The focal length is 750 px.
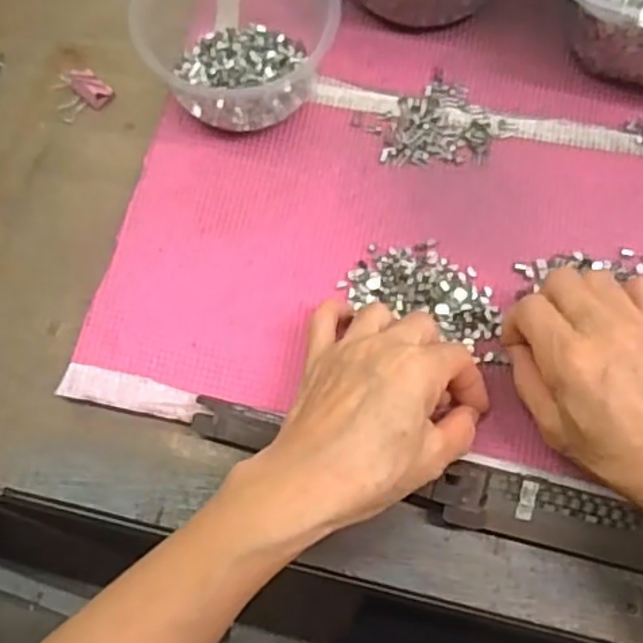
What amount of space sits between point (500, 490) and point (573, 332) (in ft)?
0.30

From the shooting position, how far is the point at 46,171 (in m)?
0.49

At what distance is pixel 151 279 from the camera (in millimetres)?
446

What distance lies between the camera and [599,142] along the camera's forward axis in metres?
0.48

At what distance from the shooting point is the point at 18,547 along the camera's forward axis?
1.06 meters

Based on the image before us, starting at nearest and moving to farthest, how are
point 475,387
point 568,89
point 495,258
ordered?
point 475,387, point 495,258, point 568,89

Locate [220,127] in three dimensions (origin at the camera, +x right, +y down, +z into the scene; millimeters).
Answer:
(-60, -113, 469)

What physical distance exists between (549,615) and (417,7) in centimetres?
36.7

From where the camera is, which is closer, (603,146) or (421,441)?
(421,441)

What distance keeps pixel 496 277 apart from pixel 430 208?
60 mm

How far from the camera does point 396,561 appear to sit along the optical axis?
15.42 inches

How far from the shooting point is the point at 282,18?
0.51m

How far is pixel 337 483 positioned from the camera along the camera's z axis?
32.0 centimetres

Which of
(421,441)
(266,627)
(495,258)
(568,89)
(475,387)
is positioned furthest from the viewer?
(266,627)

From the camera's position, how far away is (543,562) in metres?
0.39

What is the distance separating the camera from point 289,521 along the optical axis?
0.31 metres

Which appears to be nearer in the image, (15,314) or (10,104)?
(15,314)

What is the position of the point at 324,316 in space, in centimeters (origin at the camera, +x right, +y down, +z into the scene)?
(0.2, -0.1, 39.6)

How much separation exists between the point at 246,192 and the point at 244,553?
0.24 meters

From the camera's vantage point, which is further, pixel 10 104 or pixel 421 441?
pixel 10 104

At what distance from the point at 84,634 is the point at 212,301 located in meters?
0.20

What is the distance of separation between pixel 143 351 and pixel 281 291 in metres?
0.09

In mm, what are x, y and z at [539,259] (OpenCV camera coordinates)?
(128, -34, 445)
